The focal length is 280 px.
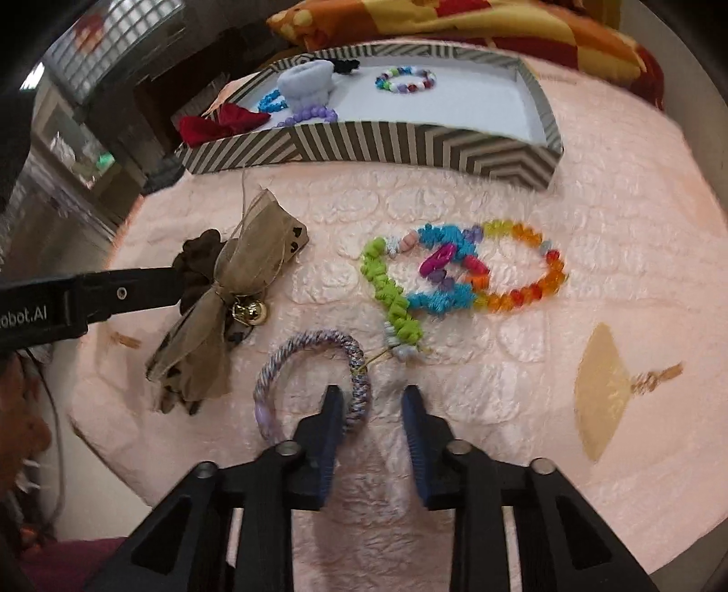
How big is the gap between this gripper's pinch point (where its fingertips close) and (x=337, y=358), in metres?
0.03

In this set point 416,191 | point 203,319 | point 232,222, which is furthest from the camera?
point 232,222

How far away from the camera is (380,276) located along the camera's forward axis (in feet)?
0.43

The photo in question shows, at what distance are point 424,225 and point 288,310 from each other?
0.293 feet

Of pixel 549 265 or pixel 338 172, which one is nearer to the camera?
pixel 549 265

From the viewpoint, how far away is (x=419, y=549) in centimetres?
9.6

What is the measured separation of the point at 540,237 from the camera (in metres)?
0.13

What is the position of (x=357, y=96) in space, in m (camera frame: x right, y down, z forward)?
(-0.010, -0.231, 0.218)

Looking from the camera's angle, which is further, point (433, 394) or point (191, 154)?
point (191, 154)

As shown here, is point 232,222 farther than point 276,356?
Yes

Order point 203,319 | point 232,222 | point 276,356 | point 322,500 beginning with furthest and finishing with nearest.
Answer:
point 232,222
point 276,356
point 203,319
point 322,500

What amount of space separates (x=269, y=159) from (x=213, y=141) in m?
0.06

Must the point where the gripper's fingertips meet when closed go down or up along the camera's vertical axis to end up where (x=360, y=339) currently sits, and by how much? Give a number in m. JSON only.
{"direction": "up", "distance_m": 0.029}

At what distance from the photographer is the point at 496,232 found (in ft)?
0.46

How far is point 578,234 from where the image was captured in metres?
0.13

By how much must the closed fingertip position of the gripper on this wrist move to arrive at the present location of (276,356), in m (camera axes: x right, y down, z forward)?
(-0.046, -0.020, 0.005)

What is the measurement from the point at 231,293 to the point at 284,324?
0.108ft

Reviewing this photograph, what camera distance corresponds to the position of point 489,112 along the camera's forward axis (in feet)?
0.60

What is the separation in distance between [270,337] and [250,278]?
0.108ft

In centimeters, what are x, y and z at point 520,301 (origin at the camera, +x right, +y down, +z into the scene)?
(7.6, -1.0, 12.4)

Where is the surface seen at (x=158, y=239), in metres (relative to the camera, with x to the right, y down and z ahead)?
(-0.193, -0.076, 0.198)

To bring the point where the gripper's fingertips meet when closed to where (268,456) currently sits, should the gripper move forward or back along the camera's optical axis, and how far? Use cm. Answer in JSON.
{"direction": "back", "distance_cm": 5.9}

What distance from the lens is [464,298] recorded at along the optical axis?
0.12m

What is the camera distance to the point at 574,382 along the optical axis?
0.11m

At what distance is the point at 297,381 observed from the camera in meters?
0.13

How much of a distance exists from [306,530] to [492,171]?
23.1 cm

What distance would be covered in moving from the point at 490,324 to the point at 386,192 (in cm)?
10.2
